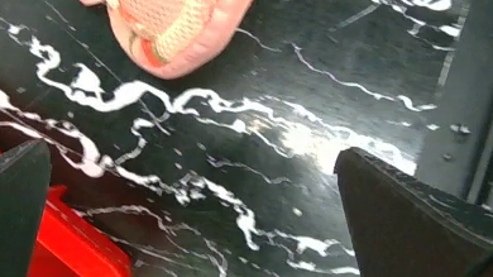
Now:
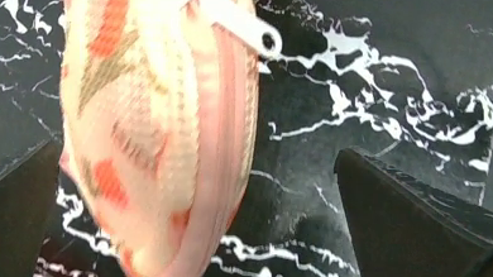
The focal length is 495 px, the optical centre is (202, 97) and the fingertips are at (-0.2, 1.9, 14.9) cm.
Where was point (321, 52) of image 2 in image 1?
out of view
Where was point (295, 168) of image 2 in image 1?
[274, 27]
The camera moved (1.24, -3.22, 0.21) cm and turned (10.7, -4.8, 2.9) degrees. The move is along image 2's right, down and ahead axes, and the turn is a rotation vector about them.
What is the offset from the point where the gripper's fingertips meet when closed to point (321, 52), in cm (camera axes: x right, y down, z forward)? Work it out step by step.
Same point in image 1: out of view, so can't triangulate
Depth ~ 31.0 cm
Right of the camera = (x - centre x) * depth / focal length = (321 - 202) * 31.0 / 495 = 7.5 cm
Down from the camera = (y - centre y) * depth / focal length = (52 - 97) * 31.0 / 495 = -2.8 cm
From the fingertips = (right, down, depth) - fingertips = (7.5, -2.8, 31.0) - (-0.2, 1.9, 14.9) = (7.7, -4.7, 16.1) cm
Between the fingers? no
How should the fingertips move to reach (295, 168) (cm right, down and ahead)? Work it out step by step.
Same point in image 1: (274, 27)
Lens distortion: small
Without the rotation = (274, 27) rotated by (-10.7, 4.8, -2.9) degrees = (315, 115)
Disparity in y = 115 - 168 = -53 px
Pixels from centre = 115 - 97 = 18 px
Depth = (focal length * move down - pixels from centre * move ahead) / disparity = (495 * (-3.22) - 18 * 0.21) / (-53) = (-1593.9 - 3.78) / (-53) = -1597.68 / (-53) = 30.1 cm
Right of the camera = (x - centre x) * depth / focal length = (295 - 202) * 30.1 / 495 = 5.7 cm
Down from the camera = (y - centre y) * depth / focal length = (168 - 97) * 30.1 / 495 = 4.3 cm
From the fingertips = (right, down, depth) - fingertips = (5.7, 4.3, 30.1) - (-0.2, 1.9, 14.9) = (5.9, 2.4, 15.2) cm
Between the fingers? no
